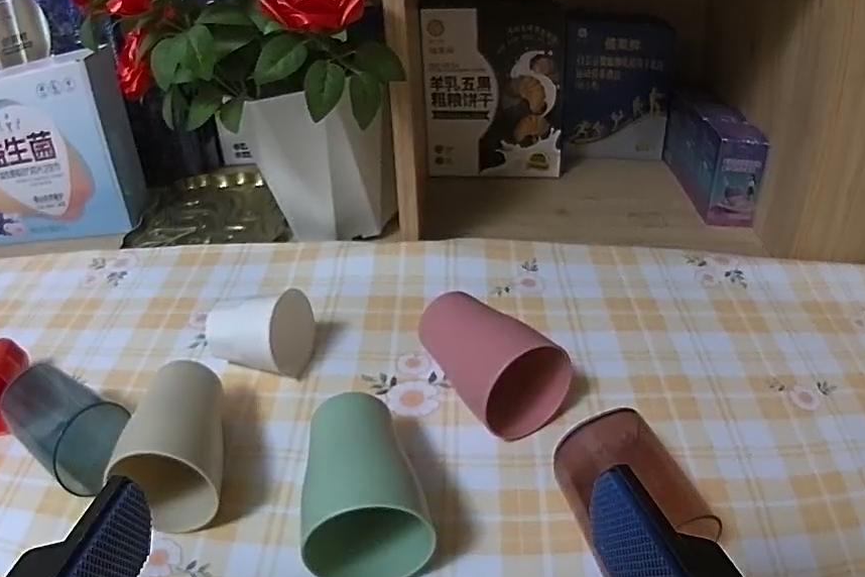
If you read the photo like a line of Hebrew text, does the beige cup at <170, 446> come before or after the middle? after
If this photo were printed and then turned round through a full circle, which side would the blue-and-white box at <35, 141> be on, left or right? left
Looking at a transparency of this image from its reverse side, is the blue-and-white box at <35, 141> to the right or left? right
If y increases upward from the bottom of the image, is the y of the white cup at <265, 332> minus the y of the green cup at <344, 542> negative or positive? positive
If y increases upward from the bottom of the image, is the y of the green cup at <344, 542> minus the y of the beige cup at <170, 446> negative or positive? negative
